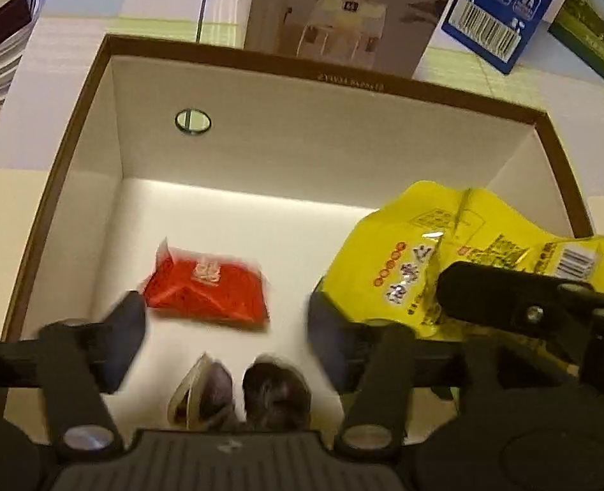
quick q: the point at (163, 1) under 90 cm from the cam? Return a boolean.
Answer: True
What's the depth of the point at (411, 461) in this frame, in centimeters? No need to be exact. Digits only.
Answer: 6
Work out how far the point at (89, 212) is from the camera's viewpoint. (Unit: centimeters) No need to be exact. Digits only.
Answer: 21
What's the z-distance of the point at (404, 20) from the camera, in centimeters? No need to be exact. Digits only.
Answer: 29
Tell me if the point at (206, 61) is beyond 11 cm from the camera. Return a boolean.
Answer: True
